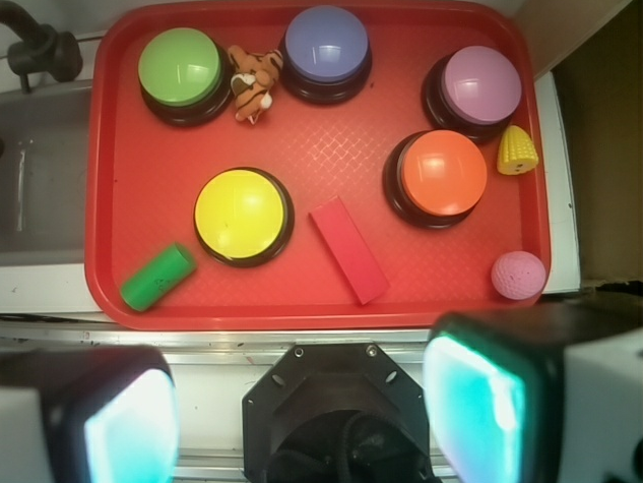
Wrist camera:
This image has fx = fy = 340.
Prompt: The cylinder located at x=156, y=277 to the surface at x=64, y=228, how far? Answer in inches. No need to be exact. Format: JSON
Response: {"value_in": 5}

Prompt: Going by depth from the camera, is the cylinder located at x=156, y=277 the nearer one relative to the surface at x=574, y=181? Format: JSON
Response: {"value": true}

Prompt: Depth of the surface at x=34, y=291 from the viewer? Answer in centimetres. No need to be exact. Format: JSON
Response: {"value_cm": 29}

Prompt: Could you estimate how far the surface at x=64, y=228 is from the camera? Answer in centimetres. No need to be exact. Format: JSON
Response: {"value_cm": 29}

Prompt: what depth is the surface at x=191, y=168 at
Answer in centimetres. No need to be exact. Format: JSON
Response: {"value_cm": 30}

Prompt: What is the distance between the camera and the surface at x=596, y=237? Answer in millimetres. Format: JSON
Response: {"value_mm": 334}

